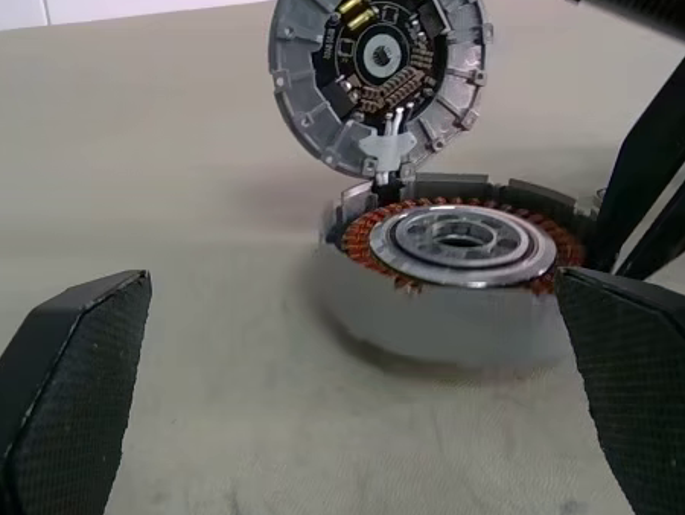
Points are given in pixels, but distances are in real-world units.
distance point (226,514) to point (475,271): 96 millimeters
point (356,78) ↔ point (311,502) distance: 136 millimeters
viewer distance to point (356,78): 208 millimeters
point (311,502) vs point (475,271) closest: point (311,502)
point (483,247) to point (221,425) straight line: 96 millimeters
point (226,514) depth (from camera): 143 millimeters
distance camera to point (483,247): 192 millimeters
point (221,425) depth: 165 millimeters
